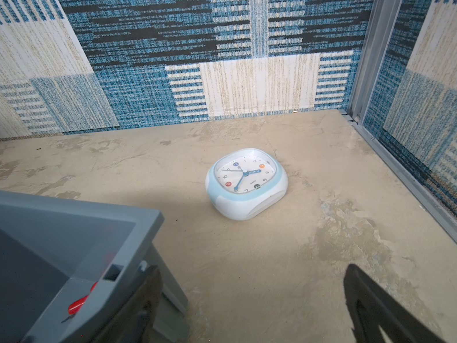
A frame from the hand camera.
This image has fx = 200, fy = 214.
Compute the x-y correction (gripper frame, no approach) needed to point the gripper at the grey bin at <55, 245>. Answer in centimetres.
Go 16 cm left and 4 cm down.
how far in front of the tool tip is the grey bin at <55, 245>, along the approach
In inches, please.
About 2 in along the axis.
